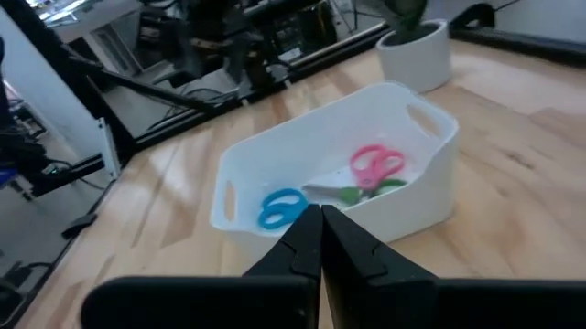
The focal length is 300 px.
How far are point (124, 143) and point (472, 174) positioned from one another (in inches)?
28.28

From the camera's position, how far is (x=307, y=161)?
34.2 centimetres

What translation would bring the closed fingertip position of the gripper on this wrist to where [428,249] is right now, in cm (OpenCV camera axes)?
(9.5, 4.6, 12.2)

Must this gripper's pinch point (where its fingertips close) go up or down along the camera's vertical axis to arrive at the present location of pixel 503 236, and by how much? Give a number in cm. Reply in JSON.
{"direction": "down", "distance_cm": 3.3}

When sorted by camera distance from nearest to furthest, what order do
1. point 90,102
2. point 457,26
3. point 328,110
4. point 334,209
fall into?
point 334,209 → point 328,110 → point 457,26 → point 90,102

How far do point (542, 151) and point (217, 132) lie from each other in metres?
0.529

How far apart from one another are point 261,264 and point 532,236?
22.9 centimetres

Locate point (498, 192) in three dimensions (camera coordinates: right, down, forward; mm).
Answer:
(172, 22, 248)

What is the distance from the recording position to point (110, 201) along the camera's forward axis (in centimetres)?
54.6

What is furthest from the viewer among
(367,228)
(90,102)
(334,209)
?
(90,102)

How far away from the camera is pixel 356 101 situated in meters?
0.314

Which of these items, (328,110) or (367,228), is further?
(328,110)

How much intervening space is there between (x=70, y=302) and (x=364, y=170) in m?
0.374

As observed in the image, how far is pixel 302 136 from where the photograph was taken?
1.073 feet

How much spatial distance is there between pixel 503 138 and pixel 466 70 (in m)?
0.182

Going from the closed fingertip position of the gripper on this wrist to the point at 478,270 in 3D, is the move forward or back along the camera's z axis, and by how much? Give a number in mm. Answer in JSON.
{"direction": "forward", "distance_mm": 95}

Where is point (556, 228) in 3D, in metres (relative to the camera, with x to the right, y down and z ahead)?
(0.185, 0.043, 0.207)

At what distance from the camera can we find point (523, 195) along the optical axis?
9.31 inches

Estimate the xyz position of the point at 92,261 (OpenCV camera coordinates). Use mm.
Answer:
(-274, 130, 403)

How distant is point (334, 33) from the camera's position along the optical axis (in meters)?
1.460

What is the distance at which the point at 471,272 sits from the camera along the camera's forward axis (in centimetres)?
20.4

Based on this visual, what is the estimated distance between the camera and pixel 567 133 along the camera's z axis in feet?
0.882

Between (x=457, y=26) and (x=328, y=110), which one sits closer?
(x=328, y=110)

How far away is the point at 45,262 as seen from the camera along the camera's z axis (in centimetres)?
44.1

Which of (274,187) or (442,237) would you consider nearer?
(442,237)

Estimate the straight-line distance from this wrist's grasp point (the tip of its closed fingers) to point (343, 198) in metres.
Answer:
0.192

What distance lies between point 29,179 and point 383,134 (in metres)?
0.847
